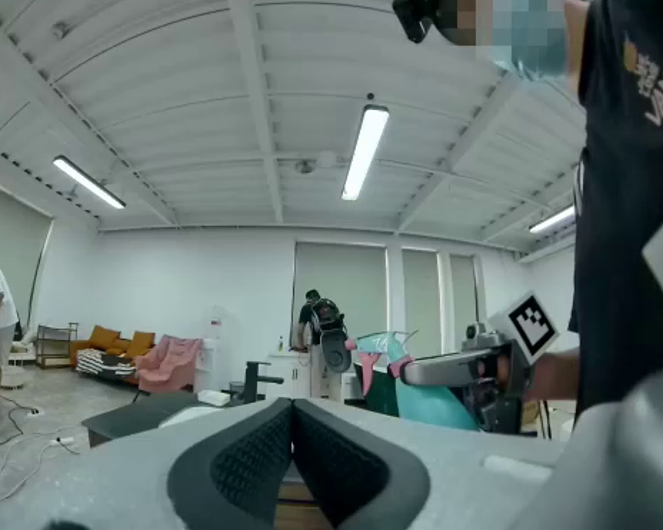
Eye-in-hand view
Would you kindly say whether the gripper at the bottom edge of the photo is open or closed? The gripper appears to be closed, with its fingertips together.
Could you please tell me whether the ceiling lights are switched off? No, they are on.
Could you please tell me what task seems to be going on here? Handling a spray bottle, perhaps for cleaning
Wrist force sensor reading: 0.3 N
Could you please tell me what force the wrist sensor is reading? The wrist force sensor is reading 0.3 N.
distance camera the bottle at pixel (440,396)
(in feet) Answer in a sentence. The estimated depth of the bottle at pixel (440,396) from the camera is 0.6 feet.
What's the distance between the spot at pixel (450,359) and the spot at pixel (149,140) (feet)? Answer in a sentence. Measured point to point, the spot at pixel (450,359) and the spot at pixel (149,140) are 9.8 feet apart.
